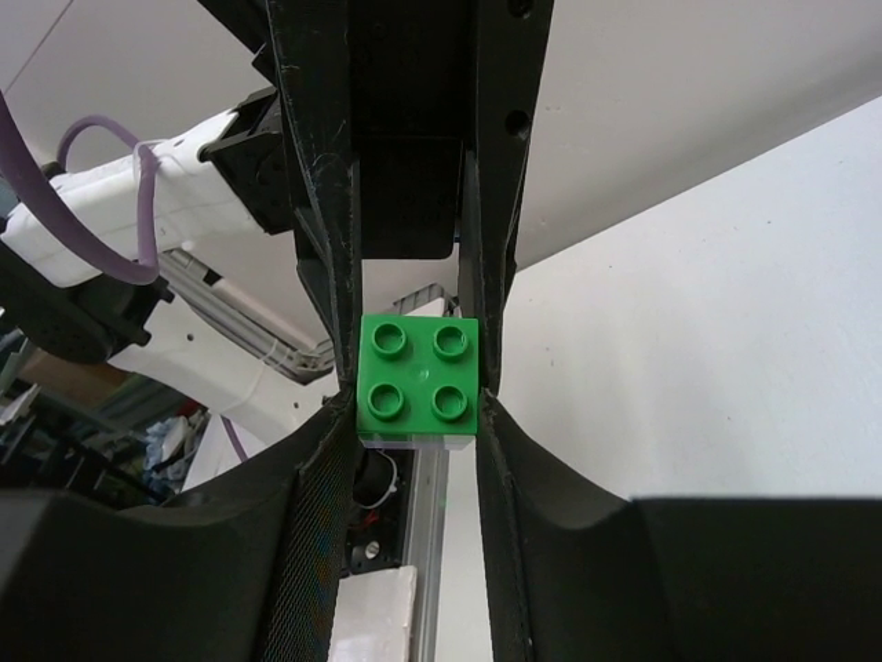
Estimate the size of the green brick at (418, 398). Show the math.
True size ≈ 3.4 cm
Edges: (418, 316), (418, 444)
Apparent size = 444 − 316 = 128 px
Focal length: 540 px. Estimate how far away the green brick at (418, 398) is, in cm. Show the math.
Distance = focal length × true size / apparent size = 540 × 3.4 / 128 = 14.3 cm
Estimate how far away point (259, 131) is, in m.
0.269
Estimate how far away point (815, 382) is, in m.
0.419
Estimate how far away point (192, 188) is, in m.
0.299
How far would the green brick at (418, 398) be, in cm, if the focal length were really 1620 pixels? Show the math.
Distance = focal length × true size / apparent size = 1620 × 3.4 / 128 = 43.0 cm
